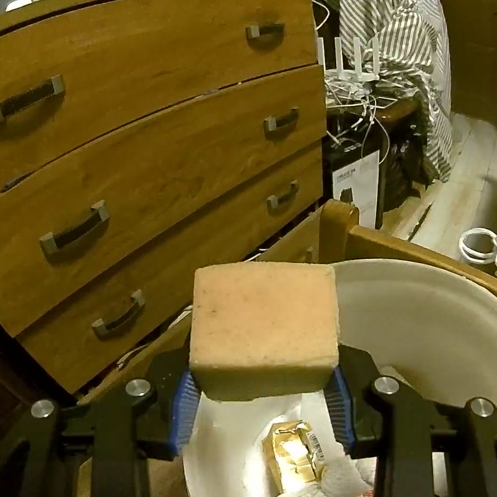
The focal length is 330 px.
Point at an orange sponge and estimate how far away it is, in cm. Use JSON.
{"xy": [265, 327], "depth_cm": 9.0}
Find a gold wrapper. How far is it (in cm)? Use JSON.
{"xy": [295, 454], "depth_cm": 24.1}
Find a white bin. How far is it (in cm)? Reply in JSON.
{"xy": [462, 320], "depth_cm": 21.6}
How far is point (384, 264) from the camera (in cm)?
24.0
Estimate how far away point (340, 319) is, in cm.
26.4
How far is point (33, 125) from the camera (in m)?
0.291
